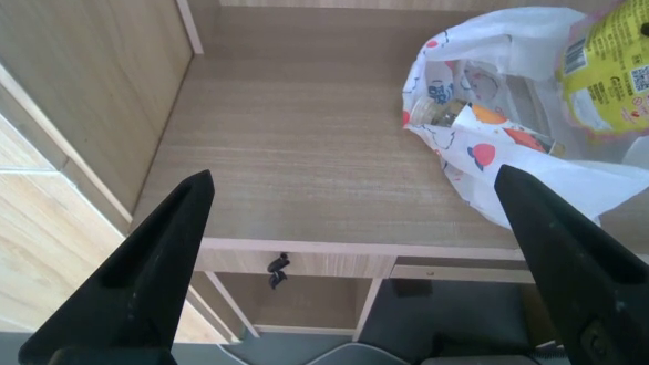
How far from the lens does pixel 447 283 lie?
1.11 metres

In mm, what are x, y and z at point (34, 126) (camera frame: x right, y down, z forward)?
(-232, -45, 288)

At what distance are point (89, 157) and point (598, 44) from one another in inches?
21.16

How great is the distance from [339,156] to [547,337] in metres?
0.86

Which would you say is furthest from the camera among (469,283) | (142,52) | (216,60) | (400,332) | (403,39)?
(469,283)

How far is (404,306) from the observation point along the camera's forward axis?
3.487 ft

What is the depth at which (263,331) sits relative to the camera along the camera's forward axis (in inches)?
38.30

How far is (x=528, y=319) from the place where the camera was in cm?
102.6

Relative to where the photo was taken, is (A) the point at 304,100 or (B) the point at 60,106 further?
(A) the point at 304,100

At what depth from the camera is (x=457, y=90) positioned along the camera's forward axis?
0.52m

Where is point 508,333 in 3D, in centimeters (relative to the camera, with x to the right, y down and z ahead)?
(53.0, 43.3, 102.4)

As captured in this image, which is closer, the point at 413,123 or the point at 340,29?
the point at 413,123

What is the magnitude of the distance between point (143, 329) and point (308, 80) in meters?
0.52

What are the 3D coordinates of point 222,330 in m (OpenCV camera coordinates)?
(-0.238, 0.348, 0.837)

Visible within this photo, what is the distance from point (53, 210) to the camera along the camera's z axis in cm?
37.2

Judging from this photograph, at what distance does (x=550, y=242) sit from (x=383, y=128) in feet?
1.38

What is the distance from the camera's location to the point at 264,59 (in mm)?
590

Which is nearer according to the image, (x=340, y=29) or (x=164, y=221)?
(x=164, y=221)

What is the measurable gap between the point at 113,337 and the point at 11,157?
0.33 m

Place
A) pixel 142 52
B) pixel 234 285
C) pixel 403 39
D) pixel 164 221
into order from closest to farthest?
pixel 164 221, pixel 142 52, pixel 403 39, pixel 234 285

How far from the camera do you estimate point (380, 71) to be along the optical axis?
58.0 centimetres

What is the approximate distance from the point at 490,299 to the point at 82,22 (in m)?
1.15

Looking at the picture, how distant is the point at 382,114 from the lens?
0.52 m
